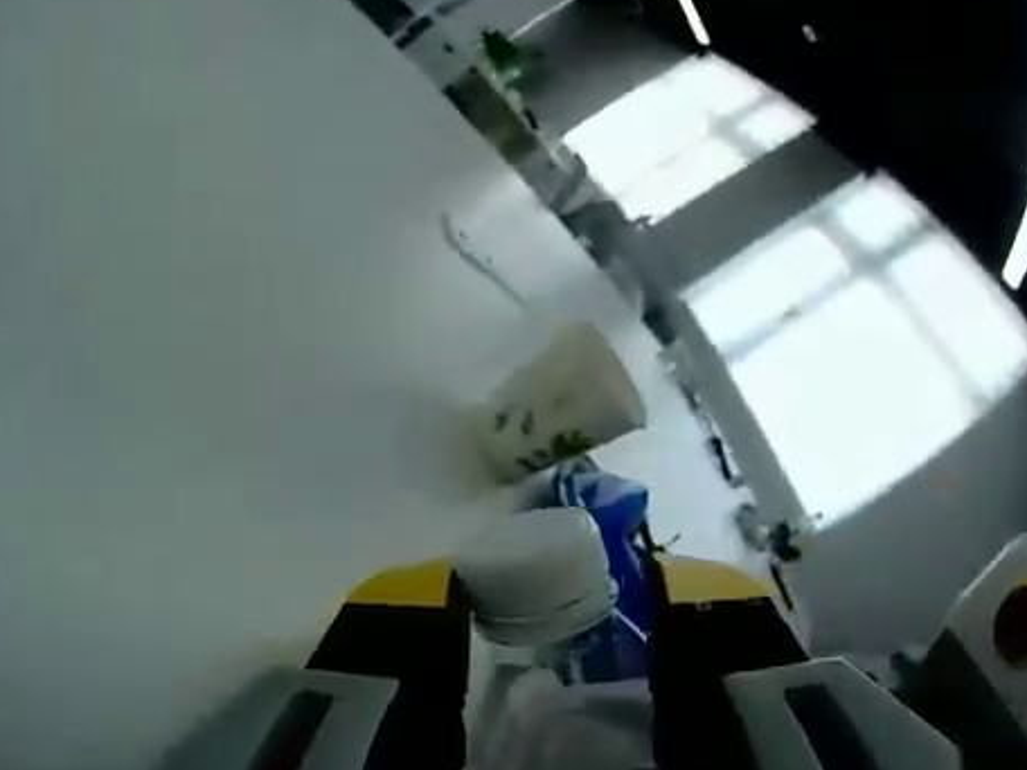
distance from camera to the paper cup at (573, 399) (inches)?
The paper cup at (573, 399) is at a depth of 9.1in.

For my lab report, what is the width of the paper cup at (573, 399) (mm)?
Side to side, the width of the paper cup at (573, 399) is about 56mm.

